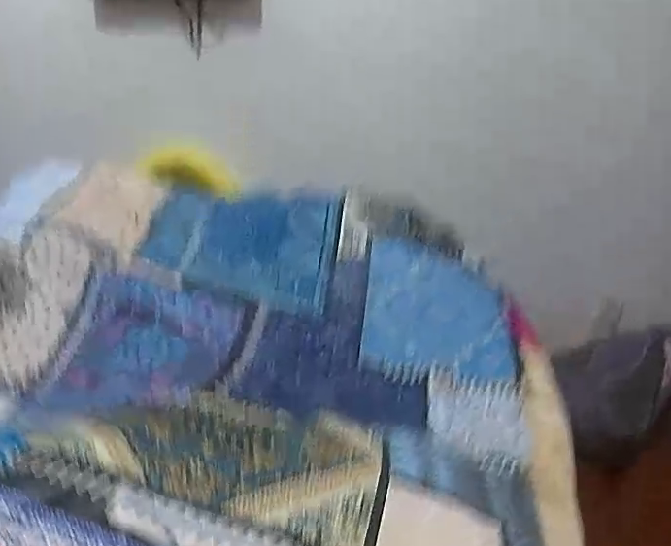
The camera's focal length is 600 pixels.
Give me the range from the camera to the surface at <112, 426>. Report lengths in feet. Number only.
Answer: 1.3
Of the surface at <587, 311> and the surface at <483, 25>, which is a longer way from the camera?
Answer: surface at <587, 311>
what's the gap in depth from the surface at <427, 430> to the surface at <458, 82>
Report lengths in feet. Number only.
Answer: 2.8
Determine whether the surface at <492, 82> is positioned at a distance of less than 2.7 ft from the camera.
Answer: no
Depth of the surface at <311, 46> from the viewer in feet? Number only.
Answer: 4.6
Distance, the surface at <458, 82> to the surface at <483, 25> in feet? Number only.
Answer: 0.5
